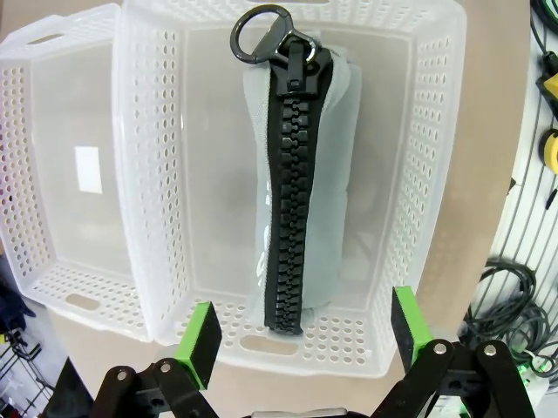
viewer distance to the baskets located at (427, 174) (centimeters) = 19.2
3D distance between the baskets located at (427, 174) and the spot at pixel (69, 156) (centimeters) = 34.3
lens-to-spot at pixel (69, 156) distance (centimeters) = 28.9
